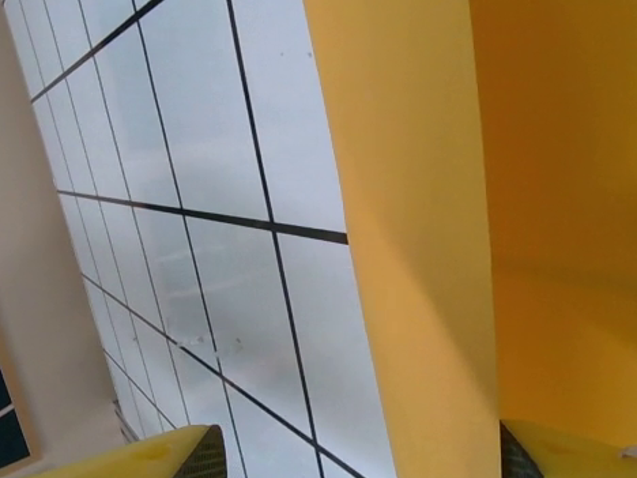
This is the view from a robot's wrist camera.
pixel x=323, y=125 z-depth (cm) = 16.7
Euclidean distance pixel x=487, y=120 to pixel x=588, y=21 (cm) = 2.7
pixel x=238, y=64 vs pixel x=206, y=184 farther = pixel x=206, y=184
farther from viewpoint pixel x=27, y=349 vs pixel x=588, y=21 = pixel x=27, y=349
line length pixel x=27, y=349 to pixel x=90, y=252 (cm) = 19.6
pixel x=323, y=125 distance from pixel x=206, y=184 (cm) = 10.5
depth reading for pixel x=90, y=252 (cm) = 56.8
